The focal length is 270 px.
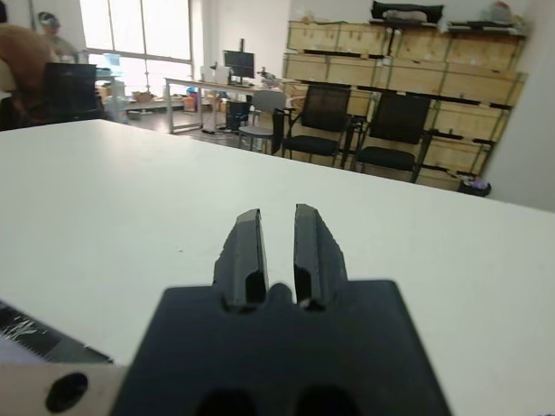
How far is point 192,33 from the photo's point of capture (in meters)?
4.511

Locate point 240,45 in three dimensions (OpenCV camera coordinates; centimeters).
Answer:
(-53.9, -237.6, 408.8)

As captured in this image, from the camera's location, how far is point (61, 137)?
0.658 meters

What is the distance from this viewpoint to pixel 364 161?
2.289 meters

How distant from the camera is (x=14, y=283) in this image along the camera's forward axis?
0.211 metres

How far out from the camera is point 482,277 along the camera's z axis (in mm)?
273

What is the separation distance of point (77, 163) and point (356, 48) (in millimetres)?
2629

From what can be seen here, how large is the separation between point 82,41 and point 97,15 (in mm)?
466

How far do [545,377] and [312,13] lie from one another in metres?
3.094

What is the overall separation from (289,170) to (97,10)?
4563mm

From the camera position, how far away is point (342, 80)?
258.5 centimetres

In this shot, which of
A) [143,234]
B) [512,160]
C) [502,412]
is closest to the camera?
[502,412]

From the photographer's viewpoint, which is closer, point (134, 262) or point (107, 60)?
point (134, 262)

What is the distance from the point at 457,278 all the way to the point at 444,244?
71 mm

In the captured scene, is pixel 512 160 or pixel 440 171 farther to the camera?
pixel 440 171

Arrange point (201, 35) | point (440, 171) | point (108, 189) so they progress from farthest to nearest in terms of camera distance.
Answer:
1. point (201, 35)
2. point (440, 171)
3. point (108, 189)

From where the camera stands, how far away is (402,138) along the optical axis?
92.23 inches

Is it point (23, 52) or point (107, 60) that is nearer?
point (23, 52)

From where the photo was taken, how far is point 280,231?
0.326 meters

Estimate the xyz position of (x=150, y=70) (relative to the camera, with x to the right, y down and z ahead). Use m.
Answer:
(-1.945, -2.094, 4.278)

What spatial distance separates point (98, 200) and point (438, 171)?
2.658 meters

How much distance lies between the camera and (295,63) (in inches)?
108.16

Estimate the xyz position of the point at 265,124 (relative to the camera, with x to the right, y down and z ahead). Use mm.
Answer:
(-125, -904, 2959)
